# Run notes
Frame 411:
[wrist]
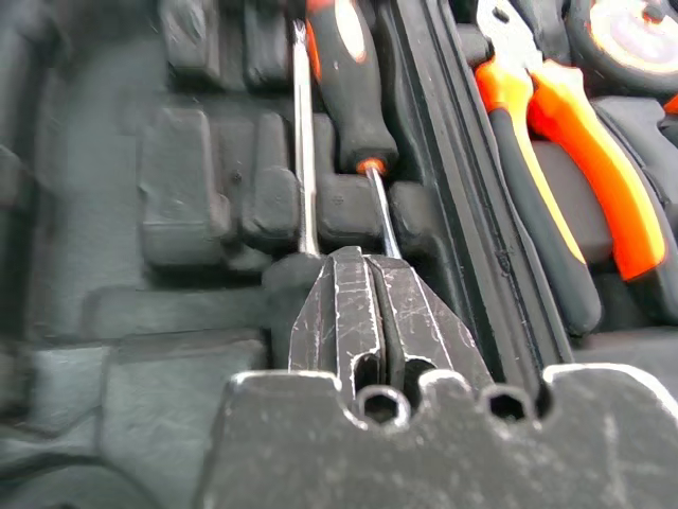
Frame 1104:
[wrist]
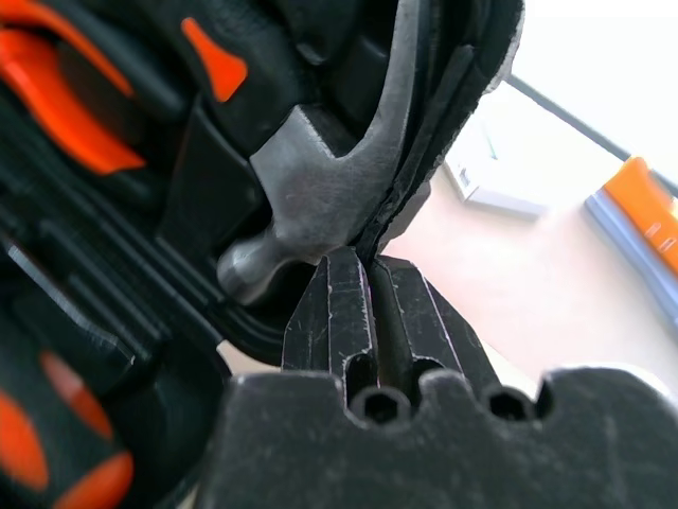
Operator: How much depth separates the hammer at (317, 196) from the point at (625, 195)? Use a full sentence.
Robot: The depth gap between the hammer at (317, 196) and the farther point at (625, 195) is 30.2 centimeters.
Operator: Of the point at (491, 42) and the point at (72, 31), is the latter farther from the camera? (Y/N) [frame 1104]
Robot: Y
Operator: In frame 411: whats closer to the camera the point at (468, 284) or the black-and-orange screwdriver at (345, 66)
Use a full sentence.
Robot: When the point at (468, 284) and the black-and-orange screwdriver at (345, 66) are compared by distance to the camera, the closer is the point at (468, 284).
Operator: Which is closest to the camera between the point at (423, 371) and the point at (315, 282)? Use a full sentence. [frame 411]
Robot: Between the point at (315, 282) and the point at (423, 371), the nearer to the camera turns out to be the point at (423, 371).
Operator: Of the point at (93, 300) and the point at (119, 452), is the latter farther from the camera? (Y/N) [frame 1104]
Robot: N
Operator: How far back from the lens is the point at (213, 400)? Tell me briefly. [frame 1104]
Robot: The depth of the point at (213, 400) is 14.1 centimeters.
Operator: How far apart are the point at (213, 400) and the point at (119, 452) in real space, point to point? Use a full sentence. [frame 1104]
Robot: From the point at (213, 400) to the point at (119, 452) it is 3.2 centimeters.
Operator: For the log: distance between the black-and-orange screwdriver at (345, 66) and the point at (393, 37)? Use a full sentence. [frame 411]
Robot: The estimated distance from the point at (393, 37) to the black-and-orange screwdriver at (345, 66) is 2.7 centimeters.
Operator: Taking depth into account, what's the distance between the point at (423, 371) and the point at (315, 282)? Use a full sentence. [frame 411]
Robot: The 3D distance between the point at (423, 371) and the point at (315, 282) comes to 3.4 centimeters.
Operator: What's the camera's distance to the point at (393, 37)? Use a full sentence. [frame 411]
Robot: The camera is separated from the point at (393, 37) by 15.6 centimeters.
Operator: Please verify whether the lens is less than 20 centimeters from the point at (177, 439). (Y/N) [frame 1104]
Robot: Y
